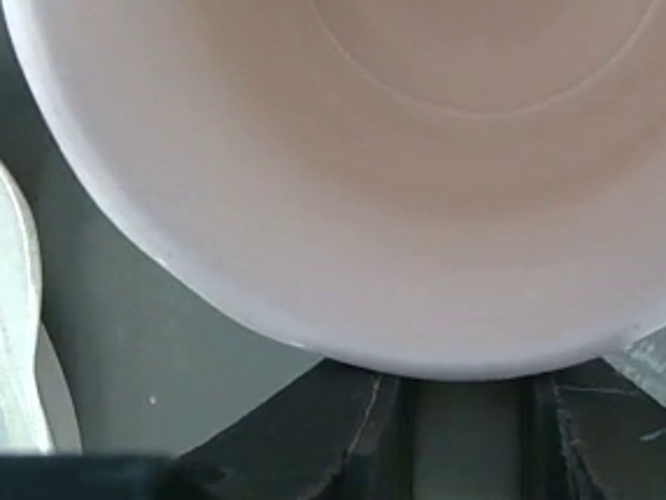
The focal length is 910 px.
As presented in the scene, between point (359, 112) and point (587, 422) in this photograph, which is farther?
point (359, 112)

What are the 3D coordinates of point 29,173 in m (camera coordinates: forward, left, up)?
(0.195, 0.061, 0.016)

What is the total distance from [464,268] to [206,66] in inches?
1.64

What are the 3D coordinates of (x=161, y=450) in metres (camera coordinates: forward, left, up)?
(0.217, 0.038, -0.045)

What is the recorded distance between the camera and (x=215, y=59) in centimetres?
12.0

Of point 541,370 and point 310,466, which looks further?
point 541,370

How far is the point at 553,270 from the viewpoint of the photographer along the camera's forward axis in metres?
0.106

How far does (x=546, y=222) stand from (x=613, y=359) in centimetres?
9.8

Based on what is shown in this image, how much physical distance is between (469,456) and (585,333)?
26 mm

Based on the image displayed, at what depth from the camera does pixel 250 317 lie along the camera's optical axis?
100mm

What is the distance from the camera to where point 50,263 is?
203 millimetres

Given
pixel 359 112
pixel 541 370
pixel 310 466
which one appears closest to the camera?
pixel 310 466

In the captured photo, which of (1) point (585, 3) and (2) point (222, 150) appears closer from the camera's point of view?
(2) point (222, 150)

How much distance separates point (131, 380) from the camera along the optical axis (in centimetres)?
21.2

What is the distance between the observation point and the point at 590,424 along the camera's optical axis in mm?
86

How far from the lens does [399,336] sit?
0.101 m

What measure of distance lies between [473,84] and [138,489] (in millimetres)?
115

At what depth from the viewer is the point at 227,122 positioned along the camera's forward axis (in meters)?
0.117

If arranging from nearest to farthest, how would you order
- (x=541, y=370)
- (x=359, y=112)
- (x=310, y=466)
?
(x=310, y=466)
(x=541, y=370)
(x=359, y=112)

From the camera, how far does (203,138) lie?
0.112 meters

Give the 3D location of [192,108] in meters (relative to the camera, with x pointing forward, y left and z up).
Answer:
(0.113, 0.017, 0.017)

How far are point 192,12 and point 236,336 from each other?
101 mm

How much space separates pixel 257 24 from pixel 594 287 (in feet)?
0.204
